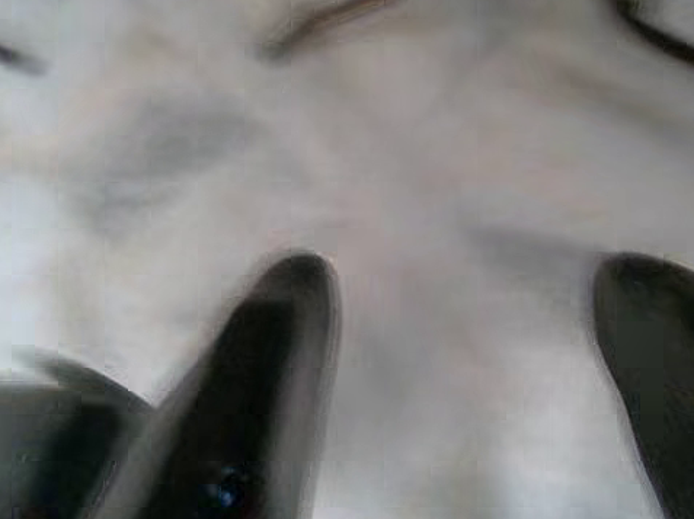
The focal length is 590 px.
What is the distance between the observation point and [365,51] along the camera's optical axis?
2.638 ft

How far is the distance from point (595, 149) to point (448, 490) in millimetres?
467

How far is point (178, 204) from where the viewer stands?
80.7 cm

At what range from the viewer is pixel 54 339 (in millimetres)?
806

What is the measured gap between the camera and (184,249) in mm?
794

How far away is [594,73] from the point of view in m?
0.760

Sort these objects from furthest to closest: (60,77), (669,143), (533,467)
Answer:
(60,77), (669,143), (533,467)

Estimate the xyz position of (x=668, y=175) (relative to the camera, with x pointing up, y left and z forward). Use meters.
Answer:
(0.111, -0.426, 0.749)

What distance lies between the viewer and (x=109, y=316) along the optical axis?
796mm

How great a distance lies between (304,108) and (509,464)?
1.692 feet

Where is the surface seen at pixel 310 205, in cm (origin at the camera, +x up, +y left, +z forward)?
(7.1, 4.7, 78.0)

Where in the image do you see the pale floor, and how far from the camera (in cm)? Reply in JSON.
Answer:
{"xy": [399, 165], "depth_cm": 77.7}

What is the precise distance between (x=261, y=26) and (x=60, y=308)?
0.474 meters

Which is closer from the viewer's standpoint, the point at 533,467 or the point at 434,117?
the point at 533,467

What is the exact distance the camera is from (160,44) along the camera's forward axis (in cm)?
86.0

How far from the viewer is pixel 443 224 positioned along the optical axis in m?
0.758

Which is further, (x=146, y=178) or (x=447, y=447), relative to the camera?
(x=146, y=178)

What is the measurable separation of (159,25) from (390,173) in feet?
1.355
